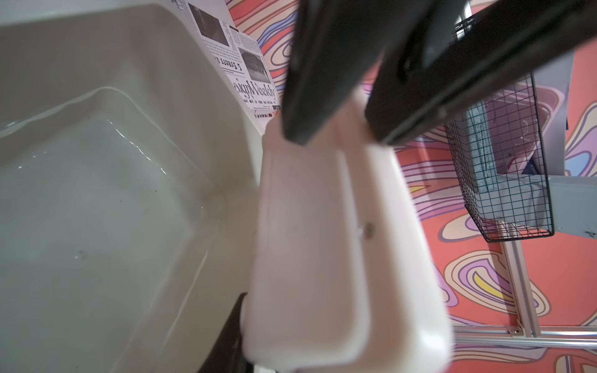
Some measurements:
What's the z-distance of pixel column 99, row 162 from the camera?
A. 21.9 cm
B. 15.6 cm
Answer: A
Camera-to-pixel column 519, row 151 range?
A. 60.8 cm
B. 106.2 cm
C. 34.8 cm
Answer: C
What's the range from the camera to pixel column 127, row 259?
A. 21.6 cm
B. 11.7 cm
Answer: A
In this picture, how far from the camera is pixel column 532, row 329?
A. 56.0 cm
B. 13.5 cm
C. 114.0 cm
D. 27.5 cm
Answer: A
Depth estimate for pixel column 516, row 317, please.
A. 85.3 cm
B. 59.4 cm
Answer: B
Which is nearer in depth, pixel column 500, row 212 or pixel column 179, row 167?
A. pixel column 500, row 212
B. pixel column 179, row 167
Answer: B
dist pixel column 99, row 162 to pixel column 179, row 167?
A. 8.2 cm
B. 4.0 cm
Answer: A
